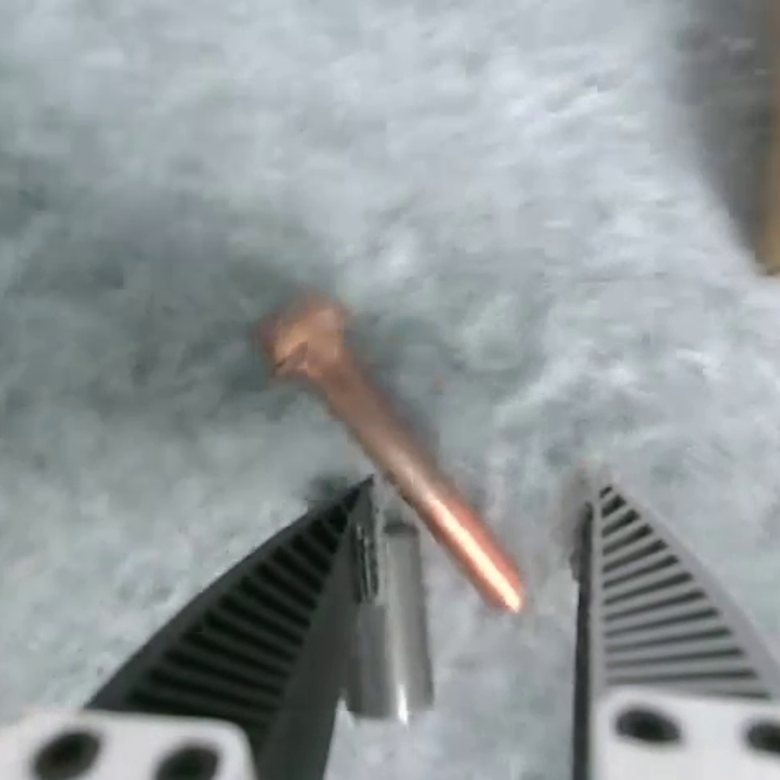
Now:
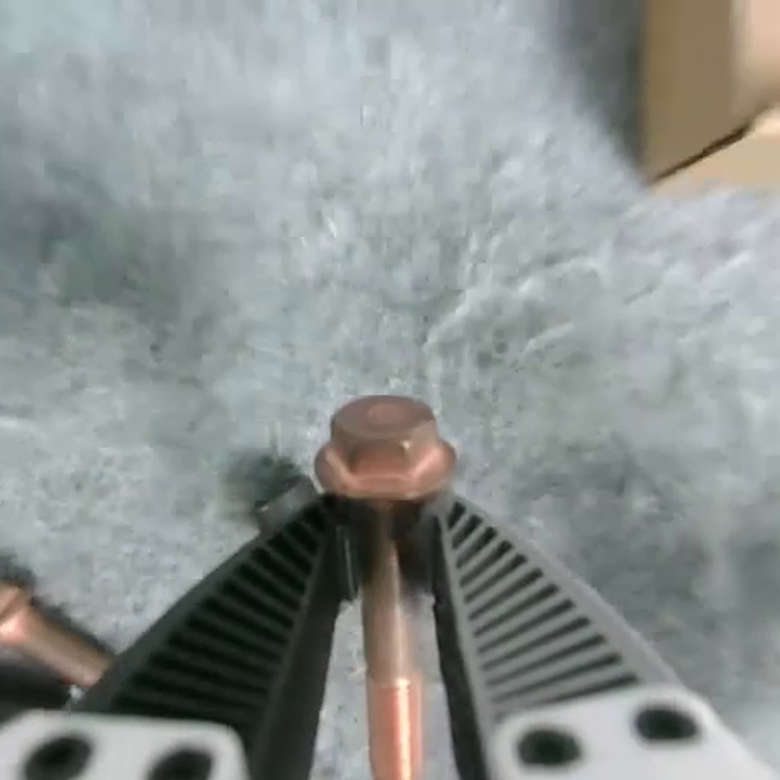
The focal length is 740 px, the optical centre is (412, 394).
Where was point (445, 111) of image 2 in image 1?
[548, 145]
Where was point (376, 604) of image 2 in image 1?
moved
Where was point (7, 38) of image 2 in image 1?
out of view
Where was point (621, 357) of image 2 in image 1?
[721, 477]
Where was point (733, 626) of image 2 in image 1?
out of view
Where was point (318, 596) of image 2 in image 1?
on the gripper
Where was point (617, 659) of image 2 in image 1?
on the gripper
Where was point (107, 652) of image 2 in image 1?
out of view
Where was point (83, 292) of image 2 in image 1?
[48, 283]
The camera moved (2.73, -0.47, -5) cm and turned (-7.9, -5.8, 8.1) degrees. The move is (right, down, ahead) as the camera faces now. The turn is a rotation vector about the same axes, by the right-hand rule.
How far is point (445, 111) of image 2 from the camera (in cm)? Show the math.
In image 1: (548, 145)
Lens distortion: small
Corrected for the turn = (548, 145) rotated by (7.9, 5.8, -8.1) degrees = (590, -6)
Parallax in x = 590 − 445 = 145 px
Pixels from centre = 590 − 412 = 178 px
Depth = (focal length × move right − pixels from centre × move ahead) ÷ parallax = (740 × 2.73 − 178 × (-5)) ÷ 145 = (2020.2 − (-890)) ÷ 145 = 2910.2 ÷ 145 = 20.1 cm
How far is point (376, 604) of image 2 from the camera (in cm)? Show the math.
In image 1: it moved, so can't triangulate
Depth by eye ≈ 12.1 cm
